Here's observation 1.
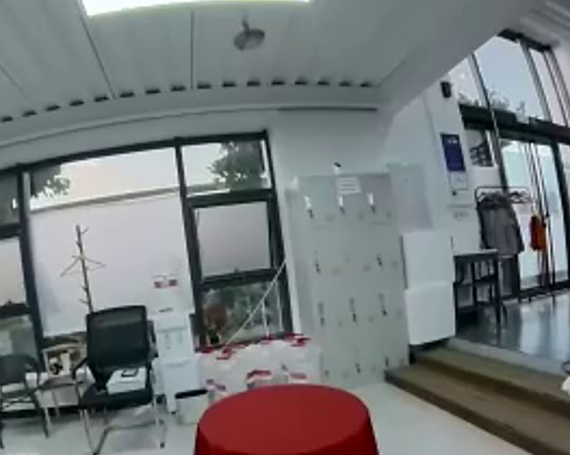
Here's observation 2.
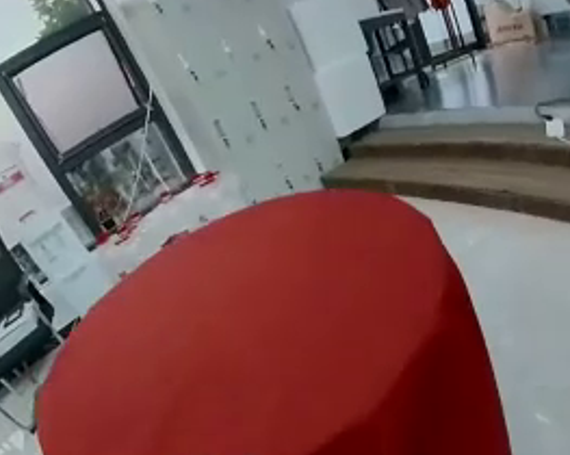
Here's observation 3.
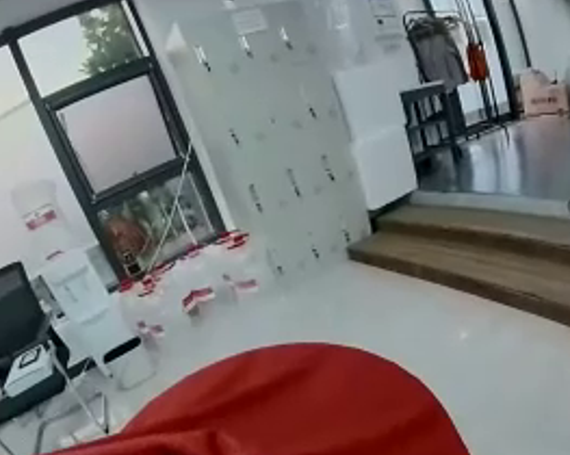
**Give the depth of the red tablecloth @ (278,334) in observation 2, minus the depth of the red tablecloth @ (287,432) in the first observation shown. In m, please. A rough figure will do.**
-0.5 m

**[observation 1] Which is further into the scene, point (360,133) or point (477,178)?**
point (477,178)

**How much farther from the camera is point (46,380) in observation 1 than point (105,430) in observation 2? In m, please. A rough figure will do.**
1.9 m

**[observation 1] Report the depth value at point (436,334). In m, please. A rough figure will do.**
2.8 m

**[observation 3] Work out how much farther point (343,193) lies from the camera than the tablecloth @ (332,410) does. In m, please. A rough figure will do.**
2.0 m

